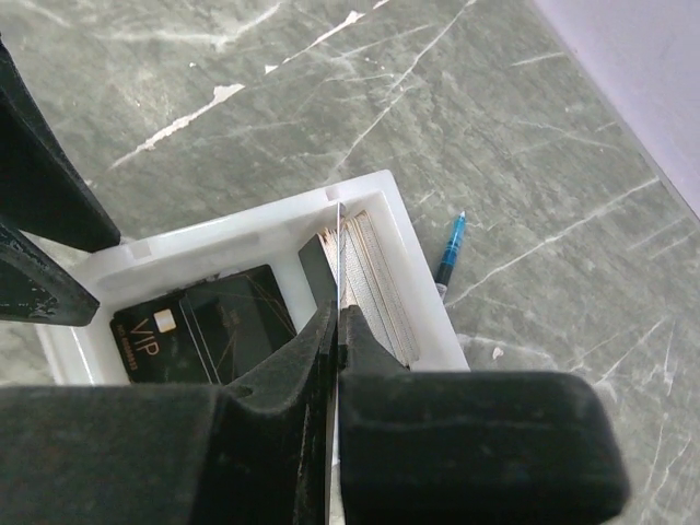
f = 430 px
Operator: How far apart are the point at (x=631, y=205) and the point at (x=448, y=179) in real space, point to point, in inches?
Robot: It's about 7.5 in.
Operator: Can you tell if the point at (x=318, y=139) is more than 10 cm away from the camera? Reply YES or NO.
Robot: YES
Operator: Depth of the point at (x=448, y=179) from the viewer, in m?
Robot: That's 0.329 m.
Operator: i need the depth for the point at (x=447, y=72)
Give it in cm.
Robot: Roughly 34.7 cm from the viewpoint.
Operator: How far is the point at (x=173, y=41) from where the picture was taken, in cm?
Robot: It's about 27.9 cm away.
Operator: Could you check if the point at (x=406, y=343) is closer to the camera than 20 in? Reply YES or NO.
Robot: YES
